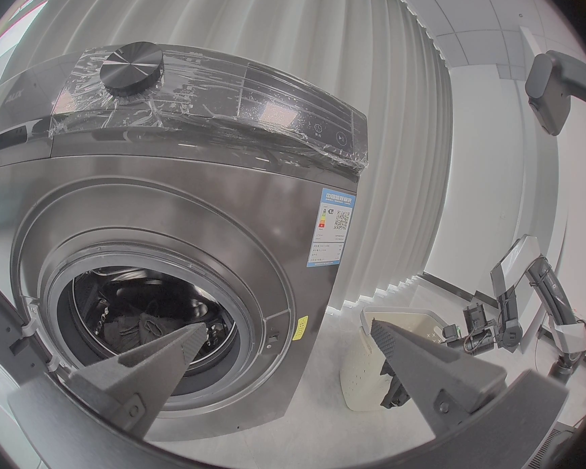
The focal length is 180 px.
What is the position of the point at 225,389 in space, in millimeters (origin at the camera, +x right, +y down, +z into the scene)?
(-129, 306, 260)

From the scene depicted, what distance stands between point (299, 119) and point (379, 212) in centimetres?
99.5

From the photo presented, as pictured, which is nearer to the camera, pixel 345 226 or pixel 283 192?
pixel 283 192

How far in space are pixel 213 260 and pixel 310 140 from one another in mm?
171

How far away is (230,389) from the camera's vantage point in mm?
266

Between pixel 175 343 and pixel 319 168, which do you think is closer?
pixel 175 343

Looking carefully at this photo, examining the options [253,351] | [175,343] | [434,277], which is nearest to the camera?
[175,343]

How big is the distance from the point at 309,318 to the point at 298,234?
0.515 ft

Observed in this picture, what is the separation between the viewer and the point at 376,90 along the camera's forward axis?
28.65 inches

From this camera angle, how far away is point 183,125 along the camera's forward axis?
12.0cm

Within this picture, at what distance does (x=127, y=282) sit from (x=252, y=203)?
478 millimetres

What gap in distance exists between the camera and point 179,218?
153mm

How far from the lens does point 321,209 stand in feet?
0.733

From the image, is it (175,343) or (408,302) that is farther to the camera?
(408,302)

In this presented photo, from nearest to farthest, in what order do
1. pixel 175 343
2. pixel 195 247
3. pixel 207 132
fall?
pixel 175 343 → pixel 207 132 → pixel 195 247

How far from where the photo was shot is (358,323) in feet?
3.258

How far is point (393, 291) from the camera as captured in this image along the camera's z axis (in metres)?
1.486

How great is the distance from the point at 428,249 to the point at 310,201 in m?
2.211

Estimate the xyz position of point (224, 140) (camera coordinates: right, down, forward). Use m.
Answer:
(-0.062, -0.087, 0.143)

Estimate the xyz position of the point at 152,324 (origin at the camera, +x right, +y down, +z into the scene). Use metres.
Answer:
(-0.287, 0.187, 0.272)

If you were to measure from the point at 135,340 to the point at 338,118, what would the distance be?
56.7 cm

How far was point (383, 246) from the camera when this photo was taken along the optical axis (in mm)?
1144

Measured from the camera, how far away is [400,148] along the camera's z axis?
943 millimetres
